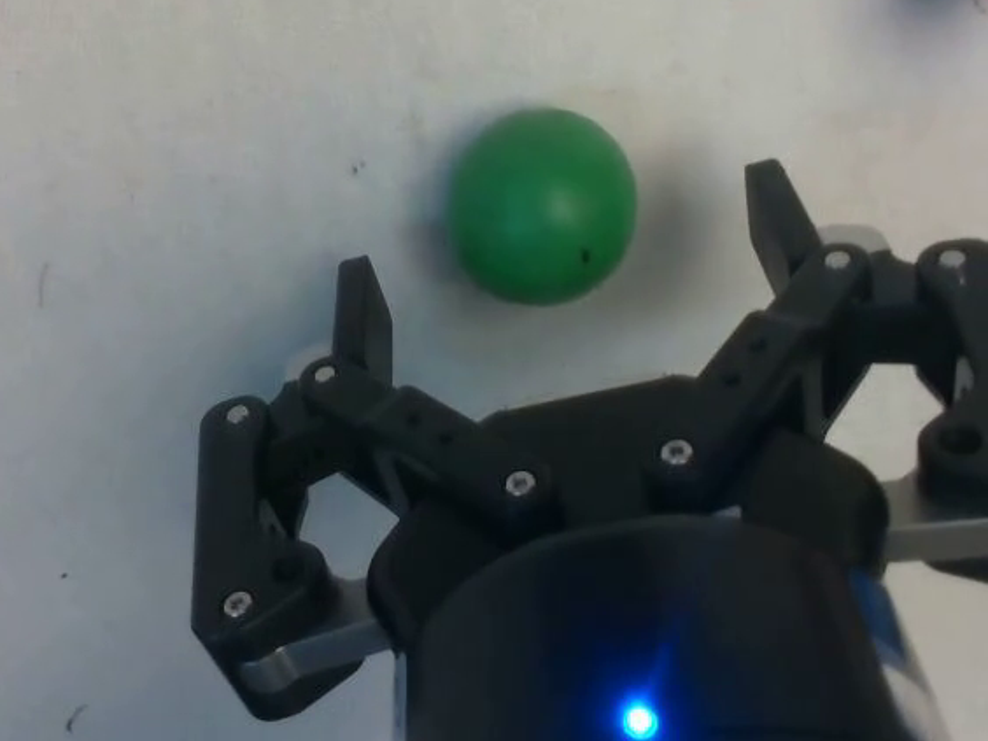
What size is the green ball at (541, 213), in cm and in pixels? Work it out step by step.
Actual size ~ 4.2 cm
Edge pixels: (541, 109), (541, 303)
Size in the image = 303 - 109 = 194 px
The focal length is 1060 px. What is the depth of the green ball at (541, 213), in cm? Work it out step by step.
Distance = focal length * actual size / size in the image = 1060 * 4.2 / 194 = 22.9 cm
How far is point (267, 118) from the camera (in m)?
0.242
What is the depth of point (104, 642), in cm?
34.1
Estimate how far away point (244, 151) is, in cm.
24.6
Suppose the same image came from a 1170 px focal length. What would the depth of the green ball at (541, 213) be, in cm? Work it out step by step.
Distance = focal length * actual size / size in the image = 1170 * 4.2 / 194 = 25.3 cm
